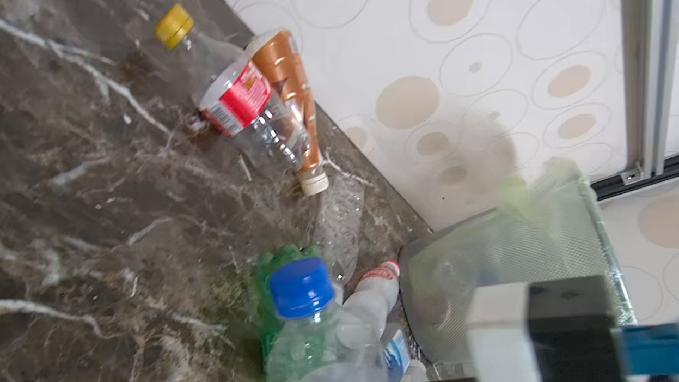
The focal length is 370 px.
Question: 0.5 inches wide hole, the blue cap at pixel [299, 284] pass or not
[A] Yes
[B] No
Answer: B

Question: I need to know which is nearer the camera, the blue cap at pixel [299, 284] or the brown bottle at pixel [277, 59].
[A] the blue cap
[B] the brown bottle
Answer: A

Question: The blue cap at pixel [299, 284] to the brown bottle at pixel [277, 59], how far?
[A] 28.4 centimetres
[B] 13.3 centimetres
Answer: A

